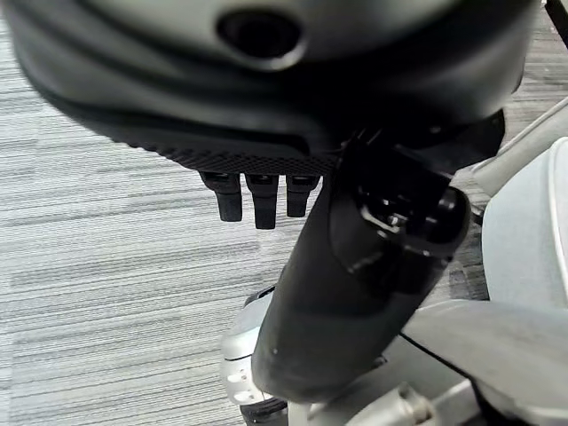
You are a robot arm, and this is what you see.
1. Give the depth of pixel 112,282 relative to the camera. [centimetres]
54.1 cm
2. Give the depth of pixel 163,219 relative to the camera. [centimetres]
57.8 cm
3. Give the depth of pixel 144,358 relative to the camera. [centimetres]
51.7 cm
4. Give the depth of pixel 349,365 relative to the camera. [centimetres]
8.9 cm
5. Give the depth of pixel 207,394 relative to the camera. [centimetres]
51.2 cm
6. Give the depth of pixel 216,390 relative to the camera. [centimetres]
51.4 cm
